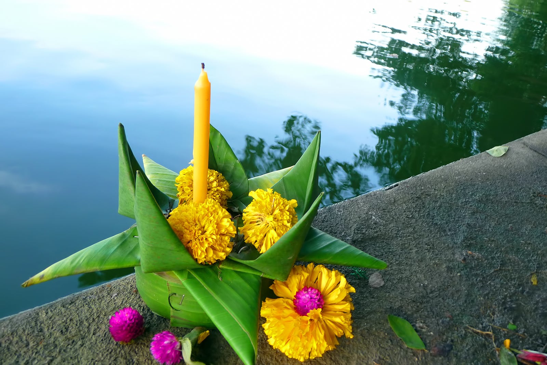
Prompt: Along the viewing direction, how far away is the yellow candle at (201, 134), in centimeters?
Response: 38.7 cm

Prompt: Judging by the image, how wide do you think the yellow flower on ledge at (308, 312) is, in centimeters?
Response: 7.2 cm

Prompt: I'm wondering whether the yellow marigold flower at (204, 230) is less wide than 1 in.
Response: no

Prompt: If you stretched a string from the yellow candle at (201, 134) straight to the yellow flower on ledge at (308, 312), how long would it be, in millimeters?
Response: 152 mm

